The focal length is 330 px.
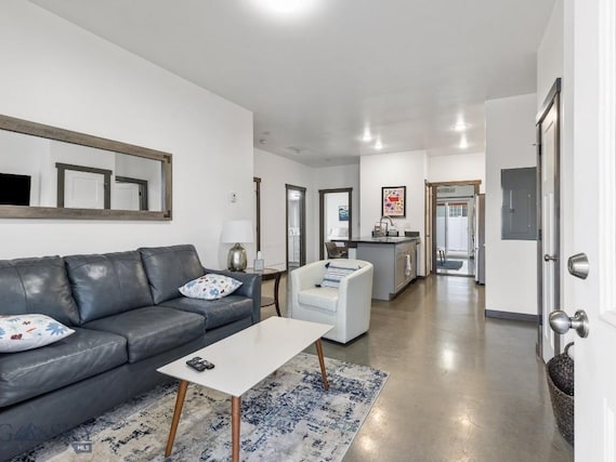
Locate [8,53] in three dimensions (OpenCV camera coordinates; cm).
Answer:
(-200, -118, 218)

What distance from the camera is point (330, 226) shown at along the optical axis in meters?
10.2

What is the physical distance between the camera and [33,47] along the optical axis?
7.56 ft

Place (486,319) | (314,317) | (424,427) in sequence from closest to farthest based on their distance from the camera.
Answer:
(424,427) → (314,317) → (486,319)

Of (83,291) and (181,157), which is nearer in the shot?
(83,291)

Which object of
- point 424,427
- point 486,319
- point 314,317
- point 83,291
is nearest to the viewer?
point 424,427

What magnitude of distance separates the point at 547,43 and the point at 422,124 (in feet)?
7.58

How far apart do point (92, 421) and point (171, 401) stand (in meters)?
0.42

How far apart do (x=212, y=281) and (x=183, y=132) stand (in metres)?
1.66

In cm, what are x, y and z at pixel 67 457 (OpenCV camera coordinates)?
(-117, 110, 159)

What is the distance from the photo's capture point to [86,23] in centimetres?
251

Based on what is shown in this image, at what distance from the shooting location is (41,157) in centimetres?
238

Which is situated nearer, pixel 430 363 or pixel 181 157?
pixel 430 363

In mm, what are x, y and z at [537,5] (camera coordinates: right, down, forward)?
(1606, -1576, 2262)

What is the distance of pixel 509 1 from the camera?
2219 millimetres

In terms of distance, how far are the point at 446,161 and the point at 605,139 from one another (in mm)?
6783

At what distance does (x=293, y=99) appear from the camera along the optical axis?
3.96m

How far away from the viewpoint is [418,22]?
8.03 feet

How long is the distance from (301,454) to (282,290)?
3954 millimetres

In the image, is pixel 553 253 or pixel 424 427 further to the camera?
pixel 553 253

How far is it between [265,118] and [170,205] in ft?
6.86

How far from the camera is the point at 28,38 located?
228cm

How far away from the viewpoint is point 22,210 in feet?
7.33
